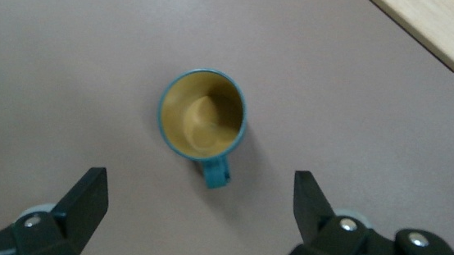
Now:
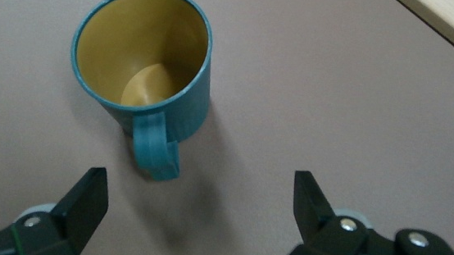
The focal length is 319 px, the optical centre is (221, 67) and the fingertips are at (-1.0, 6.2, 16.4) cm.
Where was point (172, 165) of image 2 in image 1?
[226, 179]
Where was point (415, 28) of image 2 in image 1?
[406, 46]
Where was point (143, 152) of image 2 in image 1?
[209, 182]
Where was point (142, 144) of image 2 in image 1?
[209, 178]
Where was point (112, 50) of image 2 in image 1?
[177, 104]
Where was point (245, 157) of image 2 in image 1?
[273, 161]
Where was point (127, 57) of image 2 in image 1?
[185, 101]
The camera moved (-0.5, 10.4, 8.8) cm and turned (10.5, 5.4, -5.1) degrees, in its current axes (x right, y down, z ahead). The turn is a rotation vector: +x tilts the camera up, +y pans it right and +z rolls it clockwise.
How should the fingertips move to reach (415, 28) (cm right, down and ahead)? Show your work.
In image 1: (406, 46)
Lens distortion: small
With the camera's turn undone = (406, 46) rotated by (-10.5, -5.4, 5.1) degrees = (368, 119)
Disparity in y = 119 - 28 = 91 px
Pixels from centre = 119 - 67 = 52 px
Depth = (focal length * move down - pixels from centre * move ahead) / disparity = (319 * 10.4 - 52 * 8.8) / 91 = (3317.6 - 457.6) / 91 = 2860 / 91 = 31.4 cm
Right of the camera ≈ 19.3 cm
Down from the camera ≈ -3.9 cm
Offset = (right, down, depth) - fingertips = (19.3, -3.9, 31.4) - (-1.0, 6.2, 16.4) = (20.3, -10.1, 15.0) cm
If I closed now, would that point be between the fingertips? no
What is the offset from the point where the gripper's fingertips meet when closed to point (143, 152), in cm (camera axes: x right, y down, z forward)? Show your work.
In image 1: (209, 182)
Lens distortion: small
With the camera's turn undone = (209, 182) rotated by (-10.5, -5.4, 5.1) degrees = (162, 252)
Disparity in y = 252 - 152 = 100 px
Pixels from centre = 252 - 67 = 185 px
Depth = (focal length * move down - pixels from centre * move ahead) / disparity = (319 * 10.4 - 185 * 8.8) / 100 = (3317.6 - 1628) / 100 = 1689.6 / 100 = 16.9 cm
Right of the camera = (x - centre x) * depth / focal length = (143 - 221) * 16.9 / 319 = -4.1 cm
Down from the camera = (y - centre y) * depth / focal length = (152 - 67) * 16.9 / 319 = 4.5 cm
Offset = (right, down, depth) - fingertips = (-4.1, 4.5, 16.9) - (-1.0, 6.2, 16.4) = (-3.1, -1.7, 0.5) cm
If I closed now, would that point be between the fingertips? maybe
